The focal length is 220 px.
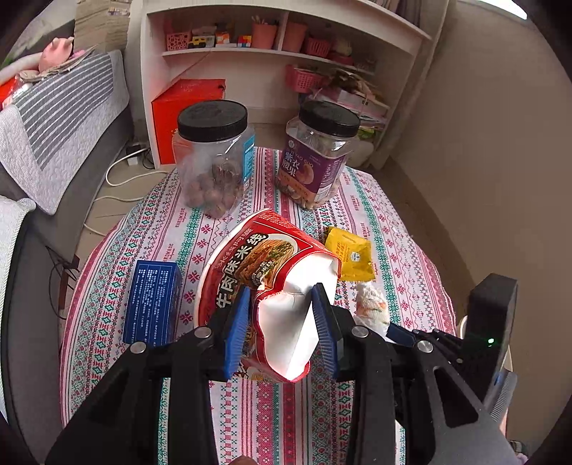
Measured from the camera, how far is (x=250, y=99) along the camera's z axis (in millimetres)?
991

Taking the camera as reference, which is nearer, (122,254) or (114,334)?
(114,334)

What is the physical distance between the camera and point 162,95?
611 mm

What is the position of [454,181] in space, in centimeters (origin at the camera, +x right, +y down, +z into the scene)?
(67.8, -21.7, 64.8)

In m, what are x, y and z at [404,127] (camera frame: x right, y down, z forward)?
(0.590, -0.525, 0.844)

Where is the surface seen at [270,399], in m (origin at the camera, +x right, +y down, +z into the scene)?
(-0.013, 0.184, 0.201)

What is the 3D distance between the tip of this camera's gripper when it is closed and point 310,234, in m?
0.226

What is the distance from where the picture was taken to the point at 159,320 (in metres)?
0.194

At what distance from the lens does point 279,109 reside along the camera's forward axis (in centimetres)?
106.0

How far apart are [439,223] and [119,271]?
1.024m

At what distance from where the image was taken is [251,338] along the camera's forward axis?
112 millimetres

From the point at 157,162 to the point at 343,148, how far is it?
0.780m

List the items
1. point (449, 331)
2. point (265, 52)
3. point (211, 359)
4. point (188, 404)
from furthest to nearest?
point (265, 52) > point (449, 331) > point (211, 359) > point (188, 404)

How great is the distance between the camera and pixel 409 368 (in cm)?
6.1

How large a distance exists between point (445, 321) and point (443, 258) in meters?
0.589

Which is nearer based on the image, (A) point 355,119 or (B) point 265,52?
(A) point 355,119

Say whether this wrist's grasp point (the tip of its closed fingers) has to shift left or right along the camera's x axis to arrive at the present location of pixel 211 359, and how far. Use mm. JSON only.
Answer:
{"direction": "left", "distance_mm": 25}

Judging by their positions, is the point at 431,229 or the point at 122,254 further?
the point at 431,229

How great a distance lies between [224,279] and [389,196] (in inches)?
37.47

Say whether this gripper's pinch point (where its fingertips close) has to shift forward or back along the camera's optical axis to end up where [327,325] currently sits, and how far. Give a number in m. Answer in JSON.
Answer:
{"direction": "back", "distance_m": 0.043}

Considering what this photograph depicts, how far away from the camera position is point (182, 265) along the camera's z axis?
0.282m

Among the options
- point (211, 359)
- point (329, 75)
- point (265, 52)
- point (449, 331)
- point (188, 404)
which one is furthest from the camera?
point (329, 75)

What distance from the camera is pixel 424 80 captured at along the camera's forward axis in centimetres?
59.0

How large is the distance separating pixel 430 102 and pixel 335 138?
82.4 centimetres

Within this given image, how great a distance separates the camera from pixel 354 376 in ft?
0.212

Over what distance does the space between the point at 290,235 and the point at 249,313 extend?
5.8 centimetres

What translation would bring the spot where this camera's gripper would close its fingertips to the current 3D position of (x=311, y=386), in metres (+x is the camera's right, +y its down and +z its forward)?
(0.036, 0.142, 0.086)
